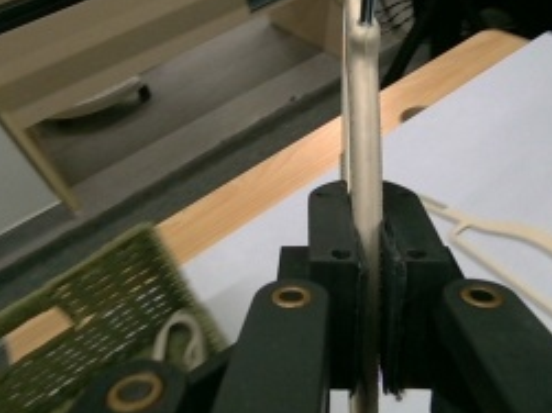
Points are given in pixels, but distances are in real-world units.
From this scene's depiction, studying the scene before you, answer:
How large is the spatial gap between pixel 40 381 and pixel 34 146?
116.1 cm

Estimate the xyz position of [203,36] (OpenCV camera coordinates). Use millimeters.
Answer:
(-226, -539, 1512)

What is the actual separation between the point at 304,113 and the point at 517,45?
1.029m

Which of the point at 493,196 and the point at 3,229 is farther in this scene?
the point at 3,229

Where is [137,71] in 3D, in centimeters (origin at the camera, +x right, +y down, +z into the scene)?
(-41.6, -41.0, 146.5)

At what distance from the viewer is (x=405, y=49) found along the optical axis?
156.4cm

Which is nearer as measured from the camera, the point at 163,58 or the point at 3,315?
the point at 3,315

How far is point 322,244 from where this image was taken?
0.085m

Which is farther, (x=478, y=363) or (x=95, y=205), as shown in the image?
(x=95, y=205)

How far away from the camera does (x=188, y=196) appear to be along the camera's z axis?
4.976 ft

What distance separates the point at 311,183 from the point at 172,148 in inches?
48.53

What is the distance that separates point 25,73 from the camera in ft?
4.293

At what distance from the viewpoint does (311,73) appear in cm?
184.6

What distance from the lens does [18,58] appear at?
1281mm

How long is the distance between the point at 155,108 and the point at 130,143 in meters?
0.211

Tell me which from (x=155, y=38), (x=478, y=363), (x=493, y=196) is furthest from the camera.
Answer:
(x=155, y=38)

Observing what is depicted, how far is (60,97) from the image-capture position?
1.393 m

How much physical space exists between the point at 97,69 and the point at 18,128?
27.2 cm

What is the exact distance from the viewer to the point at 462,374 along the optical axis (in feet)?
0.207

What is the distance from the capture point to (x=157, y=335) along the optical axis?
1.477 ft

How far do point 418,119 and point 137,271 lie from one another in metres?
0.386

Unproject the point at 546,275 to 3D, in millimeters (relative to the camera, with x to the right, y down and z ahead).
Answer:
(241, 62, 409)

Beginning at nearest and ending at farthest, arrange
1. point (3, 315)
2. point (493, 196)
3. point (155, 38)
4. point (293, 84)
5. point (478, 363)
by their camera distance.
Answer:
point (478, 363), point (3, 315), point (493, 196), point (155, 38), point (293, 84)
